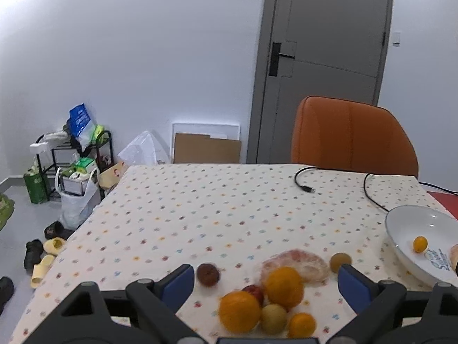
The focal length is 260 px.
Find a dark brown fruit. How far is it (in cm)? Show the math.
Position in the image: (207, 274)
Edge pixels: (208, 262), (208, 288)
Apparent size = 288 - 262 = 26 px
Real size ≈ 2.6 cm
Depth = focal length × real size / apparent size = 260 × 2.6 / 26 = 26.0 cm
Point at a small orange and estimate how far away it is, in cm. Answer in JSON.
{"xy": [301, 325], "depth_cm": 20.9}
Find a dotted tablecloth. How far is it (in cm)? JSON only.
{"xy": [200, 210], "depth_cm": 38.2}
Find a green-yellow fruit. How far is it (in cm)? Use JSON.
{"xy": [273, 317], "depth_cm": 21.3}
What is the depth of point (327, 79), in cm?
153.1
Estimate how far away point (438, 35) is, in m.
0.918
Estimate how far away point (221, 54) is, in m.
1.397
